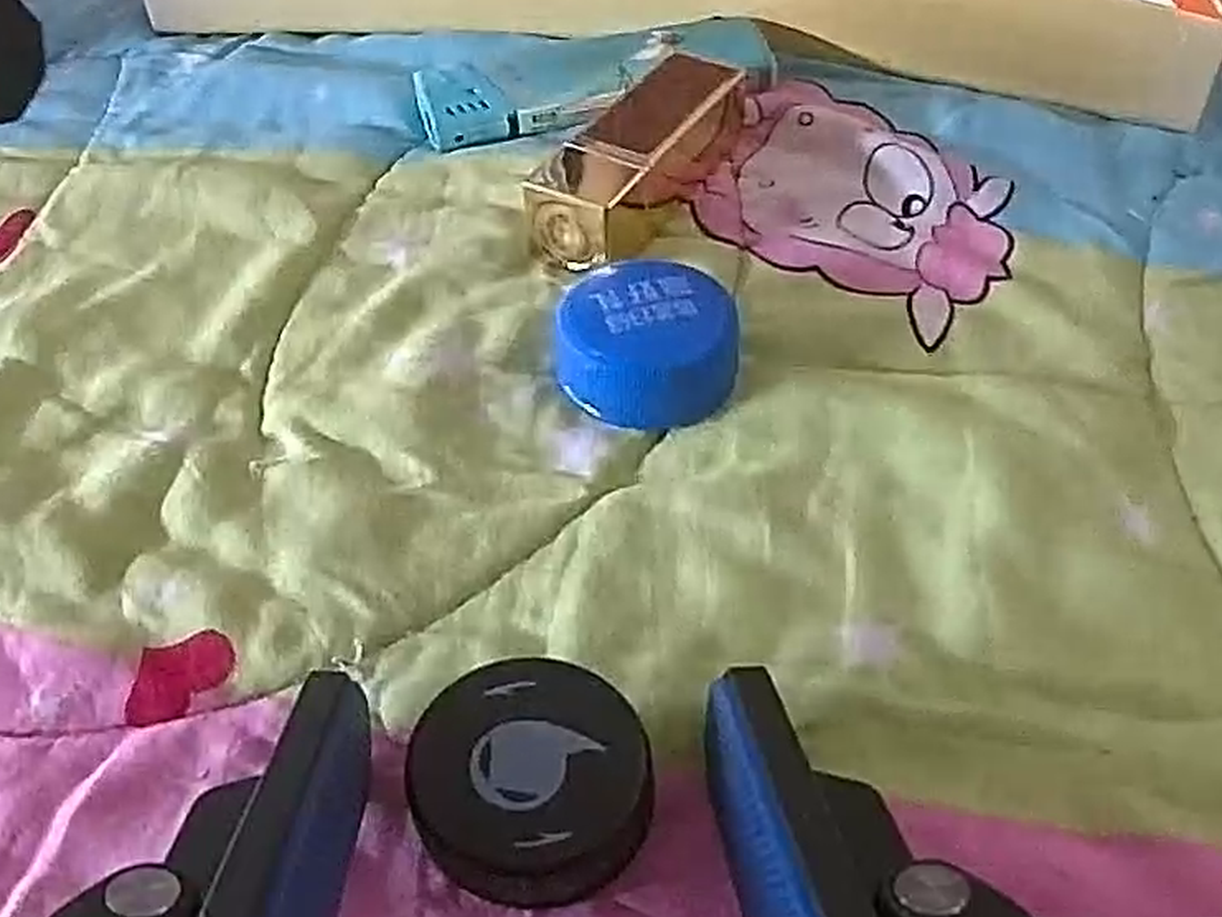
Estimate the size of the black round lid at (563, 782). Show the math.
Physical size: about 2.9 cm
Edges: (406, 782), (652, 782)
Size in the image = 652 - 406 = 246 px
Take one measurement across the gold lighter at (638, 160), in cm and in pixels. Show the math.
Physical size: about 2.2 cm
Edges: (599, 117), (674, 201)
Size in the image = sqrt((674 - 599)^2 + (201 - 117)^2) = 113 px
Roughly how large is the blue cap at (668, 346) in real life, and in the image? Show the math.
Physical size: about 2.9 cm
Edges: (554, 346), (739, 346)
Size in the image = 739 - 554 = 185 px
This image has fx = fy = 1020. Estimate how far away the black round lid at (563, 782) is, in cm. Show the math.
Depth = focal length * physical size / size in the image = 1020 * 2.9 / 246 = 12.0 cm
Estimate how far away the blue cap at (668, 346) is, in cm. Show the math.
Depth = focal length * physical size / size in the image = 1020 * 2.9 / 185 = 16.0 cm
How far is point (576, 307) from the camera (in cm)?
16.3
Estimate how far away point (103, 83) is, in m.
0.259
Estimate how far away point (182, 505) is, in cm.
15.7
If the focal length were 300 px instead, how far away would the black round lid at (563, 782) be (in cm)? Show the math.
Depth = focal length * physical size / size in the image = 300 * 2.9 / 246 = 3.5 cm
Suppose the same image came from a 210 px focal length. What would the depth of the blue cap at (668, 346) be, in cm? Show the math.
Depth = focal length * physical size / size in the image = 210 * 2.9 / 185 = 3.3 cm
